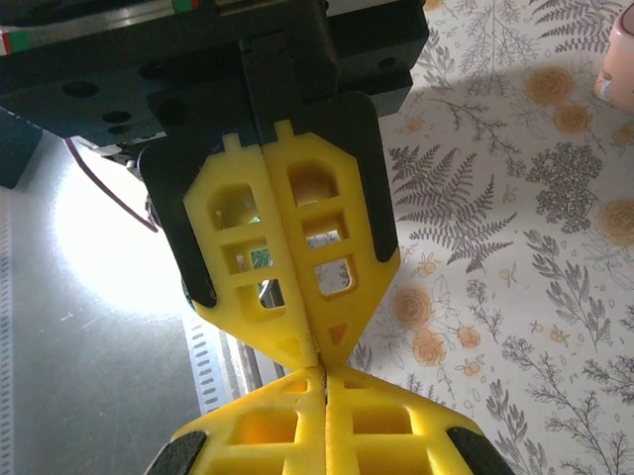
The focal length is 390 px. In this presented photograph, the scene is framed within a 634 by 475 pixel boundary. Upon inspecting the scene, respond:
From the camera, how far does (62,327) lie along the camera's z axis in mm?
572

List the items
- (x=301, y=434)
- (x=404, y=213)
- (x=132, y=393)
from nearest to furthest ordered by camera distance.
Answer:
(x=301, y=434)
(x=404, y=213)
(x=132, y=393)

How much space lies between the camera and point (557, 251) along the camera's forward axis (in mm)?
335

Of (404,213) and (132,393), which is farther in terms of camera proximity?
(132,393)

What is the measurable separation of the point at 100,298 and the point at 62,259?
0.395ft

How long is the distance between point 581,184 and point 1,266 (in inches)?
34.18

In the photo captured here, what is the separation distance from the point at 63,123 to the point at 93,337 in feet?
1.79

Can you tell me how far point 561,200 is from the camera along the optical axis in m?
0.34

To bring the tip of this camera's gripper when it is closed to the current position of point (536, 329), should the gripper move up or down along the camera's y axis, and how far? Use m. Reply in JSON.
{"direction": "down", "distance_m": 0.043}

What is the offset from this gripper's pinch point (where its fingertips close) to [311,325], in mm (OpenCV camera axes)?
(-3, -14, 1)

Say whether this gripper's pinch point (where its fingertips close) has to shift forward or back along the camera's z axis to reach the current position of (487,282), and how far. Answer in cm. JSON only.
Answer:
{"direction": "forward", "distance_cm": 25.9}

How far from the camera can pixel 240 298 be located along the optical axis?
0.296 feet

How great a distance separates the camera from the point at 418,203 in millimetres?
396

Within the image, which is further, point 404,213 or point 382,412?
point 404,213

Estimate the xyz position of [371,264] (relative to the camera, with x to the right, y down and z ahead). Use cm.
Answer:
(1.2, 0.7, 9.2)

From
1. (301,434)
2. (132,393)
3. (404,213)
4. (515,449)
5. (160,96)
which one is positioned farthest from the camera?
(132,393)

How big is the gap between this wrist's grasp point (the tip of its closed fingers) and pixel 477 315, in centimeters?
29.5

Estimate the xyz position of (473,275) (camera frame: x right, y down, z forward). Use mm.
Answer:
(143, 36, 359)

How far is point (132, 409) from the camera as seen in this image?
0.48m

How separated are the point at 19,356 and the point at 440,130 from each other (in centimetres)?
69.5

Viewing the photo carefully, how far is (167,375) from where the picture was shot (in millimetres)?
474

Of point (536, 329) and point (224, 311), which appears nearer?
point (224, 311)

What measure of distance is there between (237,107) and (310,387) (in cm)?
6.0

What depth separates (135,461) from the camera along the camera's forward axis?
1.518 ft

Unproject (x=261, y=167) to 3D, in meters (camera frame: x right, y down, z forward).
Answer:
(-0.012, -0.015, 0.081)

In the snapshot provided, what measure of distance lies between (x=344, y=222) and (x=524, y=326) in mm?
308

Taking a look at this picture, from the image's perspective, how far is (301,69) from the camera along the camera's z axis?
7.9 centimetres
